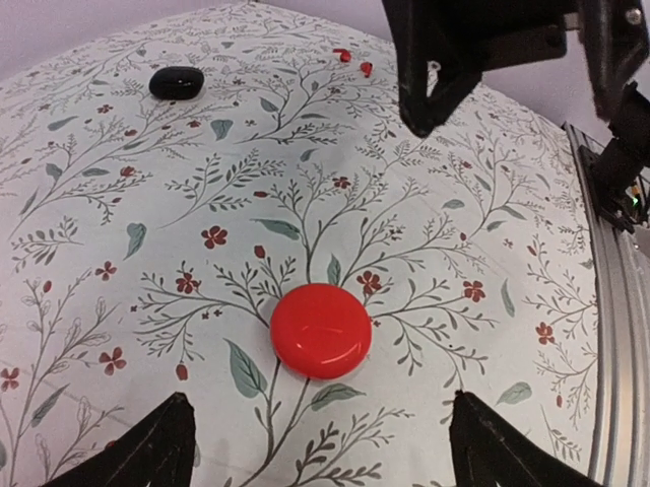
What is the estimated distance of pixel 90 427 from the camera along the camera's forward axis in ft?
0.380

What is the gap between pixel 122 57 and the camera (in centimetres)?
35.2

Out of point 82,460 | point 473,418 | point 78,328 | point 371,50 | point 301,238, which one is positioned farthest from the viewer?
point 371,50

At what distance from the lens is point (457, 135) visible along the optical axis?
0.353 meters

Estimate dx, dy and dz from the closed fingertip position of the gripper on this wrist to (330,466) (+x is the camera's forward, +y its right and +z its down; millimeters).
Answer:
(37, 3, 48)

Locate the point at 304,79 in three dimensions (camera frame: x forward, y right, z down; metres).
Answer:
(0.368, -0.020, -0.182)

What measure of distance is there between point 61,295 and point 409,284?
204 millimetres

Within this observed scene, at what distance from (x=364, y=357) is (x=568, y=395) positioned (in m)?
0.147

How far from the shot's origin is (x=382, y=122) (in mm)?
334

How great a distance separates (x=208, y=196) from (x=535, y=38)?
212 mm

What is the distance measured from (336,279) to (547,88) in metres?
0.603

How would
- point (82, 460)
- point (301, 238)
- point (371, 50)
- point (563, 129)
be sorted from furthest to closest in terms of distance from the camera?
1. point (563, 129)
2. point (371, 50)
3. point (301, 238)
4. point (82, 460)

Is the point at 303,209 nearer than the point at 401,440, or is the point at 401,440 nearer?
the point at 401,440

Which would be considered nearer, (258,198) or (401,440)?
(401,440)

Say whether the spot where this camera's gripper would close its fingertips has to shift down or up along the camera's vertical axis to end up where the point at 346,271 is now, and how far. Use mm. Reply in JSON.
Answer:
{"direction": "up", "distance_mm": 33}

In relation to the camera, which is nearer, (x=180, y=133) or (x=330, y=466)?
(x=330, y=466)

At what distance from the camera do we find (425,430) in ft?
0.483

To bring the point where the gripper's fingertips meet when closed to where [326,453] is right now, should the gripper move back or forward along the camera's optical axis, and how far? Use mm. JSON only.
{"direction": "forward", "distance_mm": 41}

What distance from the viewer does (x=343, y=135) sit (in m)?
0.301

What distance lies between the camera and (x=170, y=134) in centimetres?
25.9

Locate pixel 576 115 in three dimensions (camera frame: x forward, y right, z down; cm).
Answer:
(51.6, 49.1, -23.9)

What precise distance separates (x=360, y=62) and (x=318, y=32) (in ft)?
0.440

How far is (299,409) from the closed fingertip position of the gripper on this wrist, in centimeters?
5.9

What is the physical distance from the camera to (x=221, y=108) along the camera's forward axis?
0.298 m

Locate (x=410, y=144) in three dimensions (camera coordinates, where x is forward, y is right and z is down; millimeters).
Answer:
(316, 85, -90)

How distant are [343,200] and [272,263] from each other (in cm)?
7.6

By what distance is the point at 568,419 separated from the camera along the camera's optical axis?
0.158m
